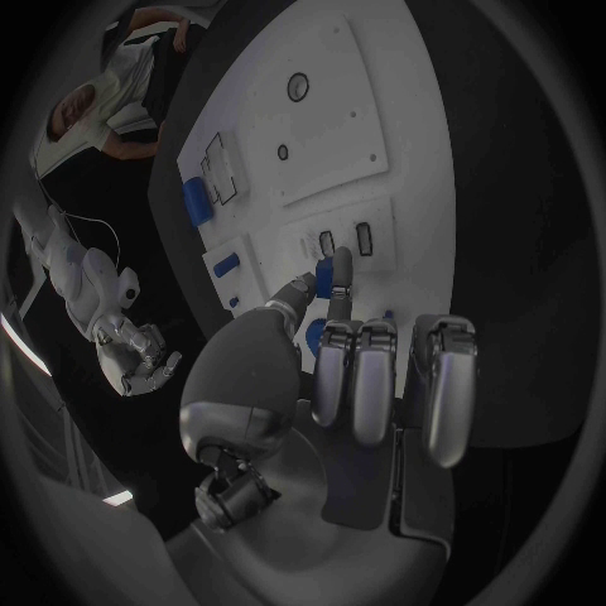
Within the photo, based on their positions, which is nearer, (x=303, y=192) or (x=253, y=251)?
(x=303, y=192)

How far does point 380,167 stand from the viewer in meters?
0.104

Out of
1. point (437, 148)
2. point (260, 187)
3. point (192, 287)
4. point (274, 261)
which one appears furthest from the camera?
point (192, 287)

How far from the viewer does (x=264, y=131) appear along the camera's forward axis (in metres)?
0.133

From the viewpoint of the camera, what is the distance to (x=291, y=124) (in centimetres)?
11.9

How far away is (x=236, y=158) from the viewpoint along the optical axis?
0.545 feet

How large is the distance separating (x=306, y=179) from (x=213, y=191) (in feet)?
0.483

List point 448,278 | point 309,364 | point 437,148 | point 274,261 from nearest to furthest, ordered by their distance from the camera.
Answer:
point 437,148, point 448,278, point 274,261, point 309,364

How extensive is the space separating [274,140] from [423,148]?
0.416 ft

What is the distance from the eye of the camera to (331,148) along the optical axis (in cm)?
11.5

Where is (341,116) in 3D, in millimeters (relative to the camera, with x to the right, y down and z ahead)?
(26, -112, 99)

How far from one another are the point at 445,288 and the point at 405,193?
7.2cm

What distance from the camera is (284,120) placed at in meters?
0.120

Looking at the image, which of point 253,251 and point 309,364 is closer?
point 253,251

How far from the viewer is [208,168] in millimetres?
185

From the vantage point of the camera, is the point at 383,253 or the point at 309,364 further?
the point at 309,364

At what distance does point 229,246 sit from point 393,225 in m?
0.217

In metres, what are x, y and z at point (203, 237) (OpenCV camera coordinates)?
(-0.196, -0.101, 0.289)

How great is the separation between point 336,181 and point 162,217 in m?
0.556

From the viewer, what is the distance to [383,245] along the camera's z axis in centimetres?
13.0

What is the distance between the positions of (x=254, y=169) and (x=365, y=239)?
13.8cm

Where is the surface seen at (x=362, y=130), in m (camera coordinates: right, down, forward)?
(0.041, -0.100, 0.097)

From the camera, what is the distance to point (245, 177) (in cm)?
17.9
